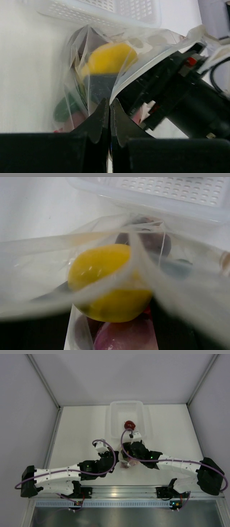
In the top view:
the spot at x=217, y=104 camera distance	0.170 m
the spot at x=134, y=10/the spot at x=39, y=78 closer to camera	the spot at x=39, y=78
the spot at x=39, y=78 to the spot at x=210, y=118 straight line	0.257 m
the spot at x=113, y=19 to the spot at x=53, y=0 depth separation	0.056 m
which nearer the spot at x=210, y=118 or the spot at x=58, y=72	the spot at x=210, y=118
